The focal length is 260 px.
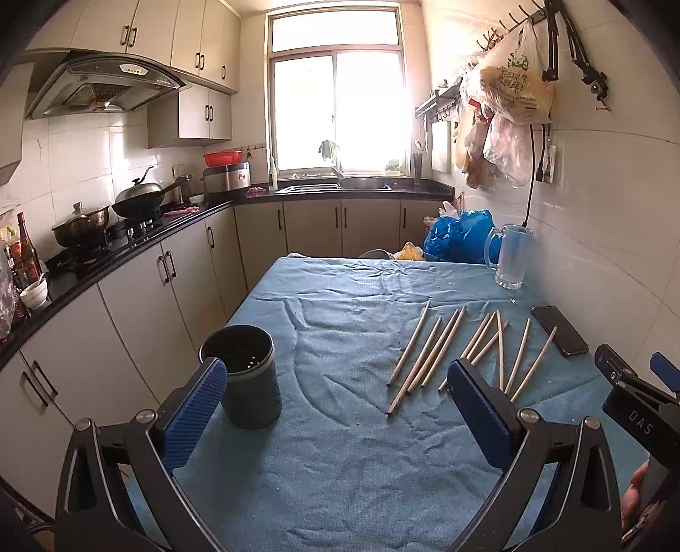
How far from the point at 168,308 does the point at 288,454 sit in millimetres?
1059

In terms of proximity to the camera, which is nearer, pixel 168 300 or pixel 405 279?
pixel 405 279

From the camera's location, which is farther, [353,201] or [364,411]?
[353,201]

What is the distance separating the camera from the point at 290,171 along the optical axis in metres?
2.09

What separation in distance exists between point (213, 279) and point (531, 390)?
1.53 metres

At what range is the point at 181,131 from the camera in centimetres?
121.8

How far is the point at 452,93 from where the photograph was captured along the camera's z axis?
3.309 ft

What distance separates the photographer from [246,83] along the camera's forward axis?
1.64 meters

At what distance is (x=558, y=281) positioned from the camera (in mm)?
550

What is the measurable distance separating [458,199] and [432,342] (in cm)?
126.1

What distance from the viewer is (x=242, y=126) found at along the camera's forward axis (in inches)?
72.06

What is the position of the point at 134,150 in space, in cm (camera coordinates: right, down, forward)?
(-129.8, -86.1, 112.7)

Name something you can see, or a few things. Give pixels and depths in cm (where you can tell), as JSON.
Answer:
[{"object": "stove", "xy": [131, 226], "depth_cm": 93.9}, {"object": "sink", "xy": [335, 185]}, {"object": "window", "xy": [335, 91]}]

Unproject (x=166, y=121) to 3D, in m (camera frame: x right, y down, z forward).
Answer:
(-1.095, -1.042, 1.159)

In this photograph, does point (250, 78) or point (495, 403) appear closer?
point (495, 403)

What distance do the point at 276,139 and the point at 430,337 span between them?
216.5 centimetres

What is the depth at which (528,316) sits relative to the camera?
0.45 meters

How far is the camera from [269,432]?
0.853 feet
